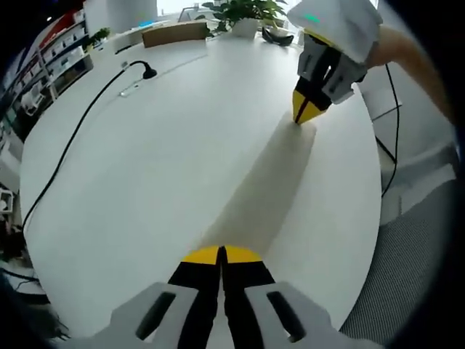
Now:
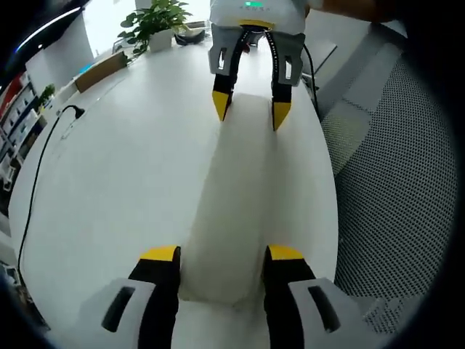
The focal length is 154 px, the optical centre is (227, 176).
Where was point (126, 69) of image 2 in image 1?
[204, 42]
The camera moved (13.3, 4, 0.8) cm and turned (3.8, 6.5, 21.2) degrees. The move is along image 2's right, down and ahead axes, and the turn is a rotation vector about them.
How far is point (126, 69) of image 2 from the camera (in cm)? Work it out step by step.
In image 1: (204, 42)
Lens distortion: too large to triangulate
Depth by eye ~ 45.3 cm
